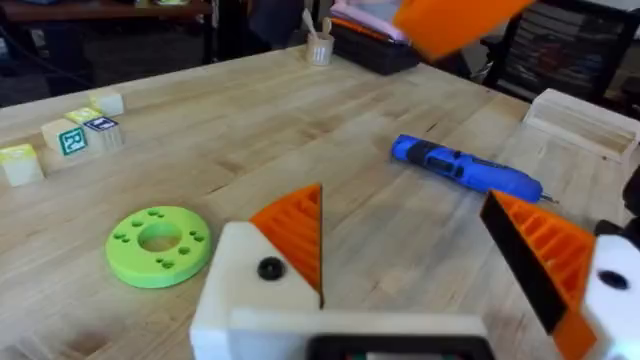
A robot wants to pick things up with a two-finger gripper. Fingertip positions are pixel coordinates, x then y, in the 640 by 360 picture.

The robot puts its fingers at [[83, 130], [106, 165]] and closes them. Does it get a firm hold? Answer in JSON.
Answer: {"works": false, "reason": "finger_hits_object"}

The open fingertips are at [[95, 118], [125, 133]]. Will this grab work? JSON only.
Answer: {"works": false, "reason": "slips"}

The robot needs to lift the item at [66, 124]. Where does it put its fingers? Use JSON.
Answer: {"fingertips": [[41, 145], [122, 134]]}

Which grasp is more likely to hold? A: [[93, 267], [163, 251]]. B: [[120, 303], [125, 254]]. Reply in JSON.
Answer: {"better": "A", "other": "finger_hits_object"}

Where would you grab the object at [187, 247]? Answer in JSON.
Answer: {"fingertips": [[157, 251], [220, 238]]}

